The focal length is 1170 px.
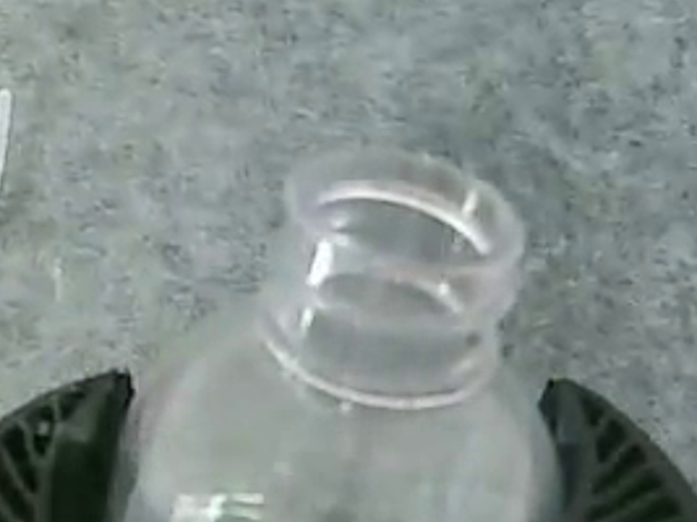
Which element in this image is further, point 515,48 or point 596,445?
point 515,48

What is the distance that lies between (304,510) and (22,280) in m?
0.170

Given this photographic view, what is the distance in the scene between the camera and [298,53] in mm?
289

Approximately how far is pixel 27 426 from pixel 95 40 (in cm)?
18.5

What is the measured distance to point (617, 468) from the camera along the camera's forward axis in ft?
0.383

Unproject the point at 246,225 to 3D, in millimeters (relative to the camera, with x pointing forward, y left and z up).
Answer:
(275, 24, 8)

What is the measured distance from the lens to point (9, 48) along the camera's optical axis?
0.287 meters

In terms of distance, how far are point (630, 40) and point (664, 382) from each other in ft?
0.279

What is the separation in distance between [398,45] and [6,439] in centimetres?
19.2

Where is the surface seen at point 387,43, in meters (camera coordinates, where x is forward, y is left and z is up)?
(0.290, -0.010, 0.054)

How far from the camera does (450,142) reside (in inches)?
11.09

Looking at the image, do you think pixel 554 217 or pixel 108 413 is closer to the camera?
pixel 108 413

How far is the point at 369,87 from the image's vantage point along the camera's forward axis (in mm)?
286

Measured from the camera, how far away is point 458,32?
292 millimetres

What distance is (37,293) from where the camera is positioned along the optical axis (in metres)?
0.268

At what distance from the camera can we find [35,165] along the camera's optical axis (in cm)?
27.8

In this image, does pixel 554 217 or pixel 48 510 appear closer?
pixel 48 510

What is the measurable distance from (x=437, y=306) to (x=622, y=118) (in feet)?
0.600

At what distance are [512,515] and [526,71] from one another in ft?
0.619

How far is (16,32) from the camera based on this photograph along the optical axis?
0.288m

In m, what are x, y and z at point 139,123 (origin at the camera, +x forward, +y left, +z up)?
(0.282, 0.051, 0.033)
